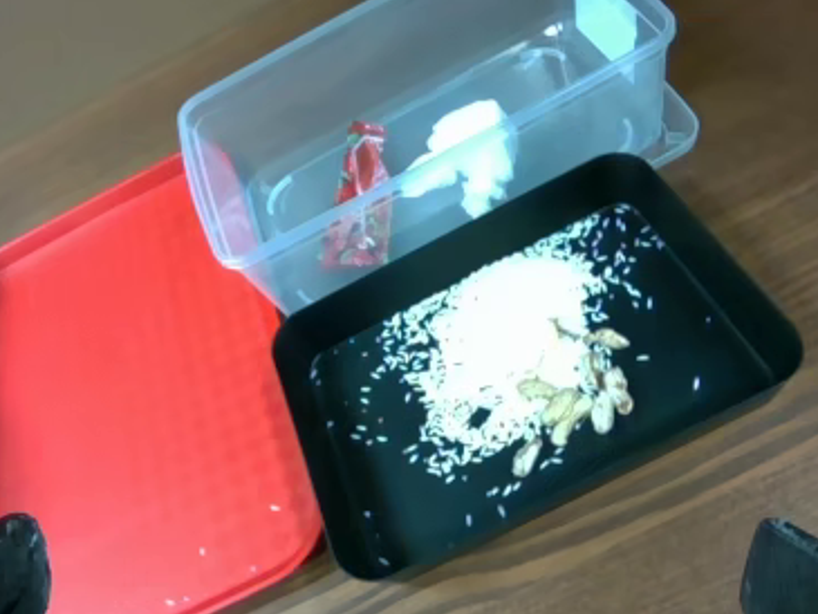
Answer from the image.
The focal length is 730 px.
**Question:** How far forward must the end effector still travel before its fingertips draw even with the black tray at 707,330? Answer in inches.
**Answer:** 11.9 in forward.

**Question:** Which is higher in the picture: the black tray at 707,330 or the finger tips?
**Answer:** The black tray at 707,330 is higher in the picture.

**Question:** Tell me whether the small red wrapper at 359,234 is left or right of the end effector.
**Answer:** Left, I think.

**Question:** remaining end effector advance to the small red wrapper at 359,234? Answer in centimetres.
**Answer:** 35.4 cm along the approach axis.

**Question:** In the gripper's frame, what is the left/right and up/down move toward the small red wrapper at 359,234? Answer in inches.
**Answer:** It's 1.0 in left and 3.5 in down.

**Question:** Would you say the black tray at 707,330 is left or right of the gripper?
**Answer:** right

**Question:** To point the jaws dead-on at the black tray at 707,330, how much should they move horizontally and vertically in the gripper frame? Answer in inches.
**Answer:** It's 7.1 in right and 5.1 in down.

